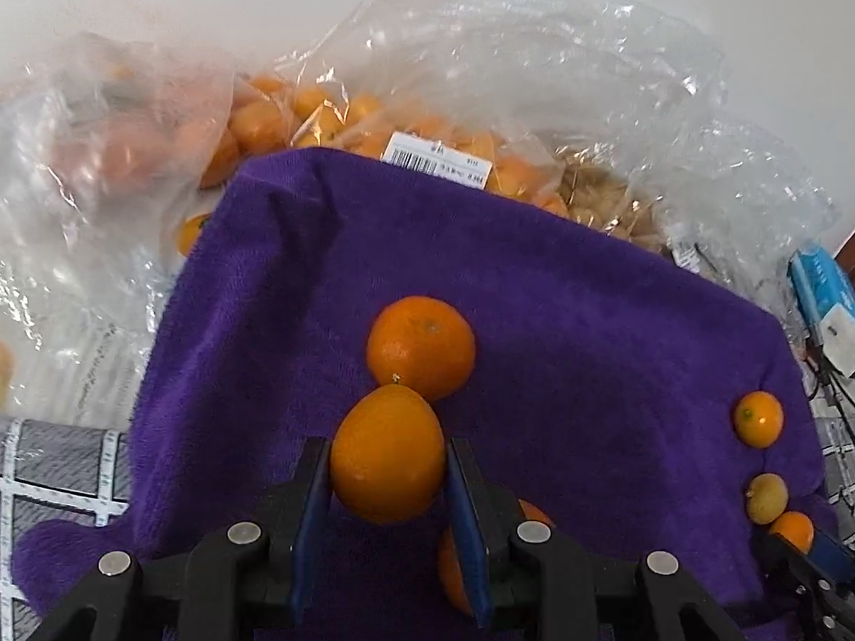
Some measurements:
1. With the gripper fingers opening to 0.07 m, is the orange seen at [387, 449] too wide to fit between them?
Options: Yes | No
No
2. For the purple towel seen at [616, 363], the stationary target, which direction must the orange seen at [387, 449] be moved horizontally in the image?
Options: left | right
right
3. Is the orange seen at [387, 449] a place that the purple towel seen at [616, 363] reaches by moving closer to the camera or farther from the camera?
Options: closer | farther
closer
